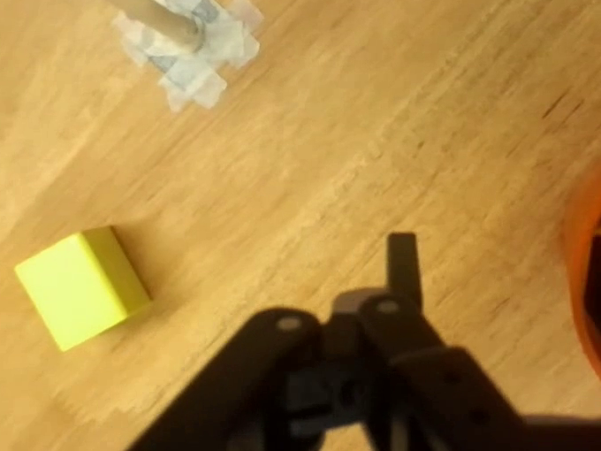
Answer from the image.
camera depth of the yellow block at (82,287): 23.5 cm
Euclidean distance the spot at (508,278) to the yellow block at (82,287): 14.8 cm
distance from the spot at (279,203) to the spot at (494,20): 10.0 cm
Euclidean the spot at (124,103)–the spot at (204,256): 6.4 cm
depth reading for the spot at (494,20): 21.0 cm
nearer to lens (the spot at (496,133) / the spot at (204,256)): the spot at (496,133)
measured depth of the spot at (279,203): 24.1 cm
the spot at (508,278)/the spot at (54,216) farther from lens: the spot at (54,216)
